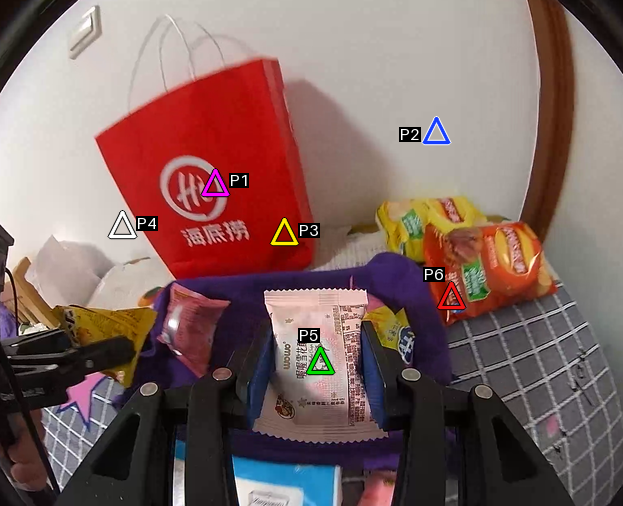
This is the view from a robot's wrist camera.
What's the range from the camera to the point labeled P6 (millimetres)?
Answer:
228 millimetres
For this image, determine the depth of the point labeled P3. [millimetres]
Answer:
294 millimetres
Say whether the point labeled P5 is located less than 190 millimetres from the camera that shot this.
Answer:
Yes
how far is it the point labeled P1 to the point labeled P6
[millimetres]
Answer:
277 millimetres
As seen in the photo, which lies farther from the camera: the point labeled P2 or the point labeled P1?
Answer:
The point labeled P2
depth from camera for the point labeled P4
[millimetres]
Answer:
413 millimetres
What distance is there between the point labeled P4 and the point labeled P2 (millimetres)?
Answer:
613 millimetres
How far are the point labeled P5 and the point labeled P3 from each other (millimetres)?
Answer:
209 millimetres
